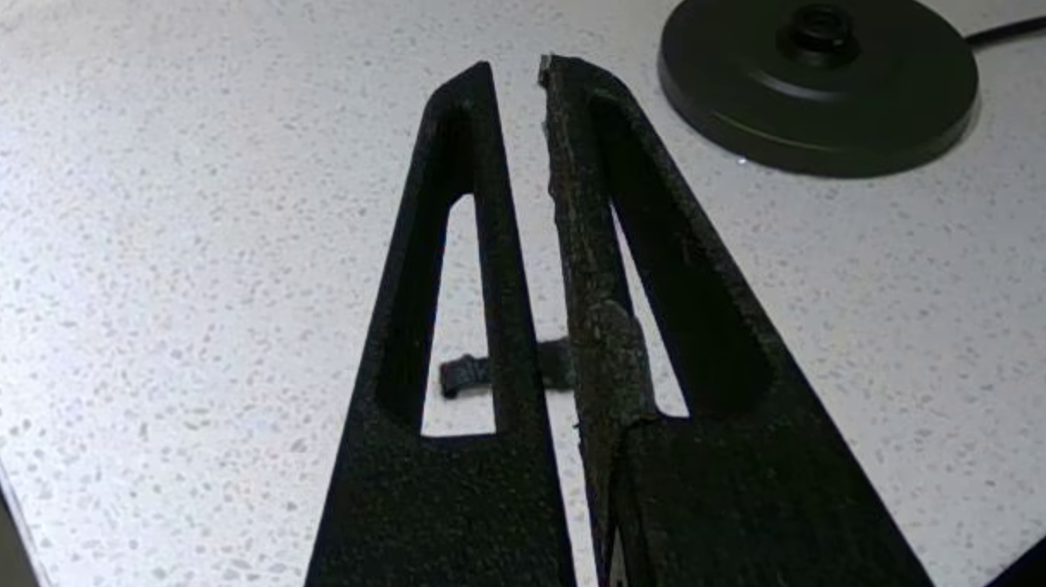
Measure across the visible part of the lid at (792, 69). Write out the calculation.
Actual size ≈ 13.7 cm
Edges: (660, 51), (976, 94)
Size in pixels = √((976 - 660)² + (94 - 51)²) = 319 px
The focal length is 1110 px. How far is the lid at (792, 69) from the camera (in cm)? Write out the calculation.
Depth = focal length · actual size / size in pixels = 1110 · 13.7 / 319 = 47.7 cm
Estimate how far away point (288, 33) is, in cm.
56.4
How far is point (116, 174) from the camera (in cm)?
48.3
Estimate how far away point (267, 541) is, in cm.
34.7
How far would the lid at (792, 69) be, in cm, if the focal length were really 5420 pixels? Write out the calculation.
Depth = focal length · actual size / size in pixels = 5420 · 13.7 / 319 = 232.8 cm
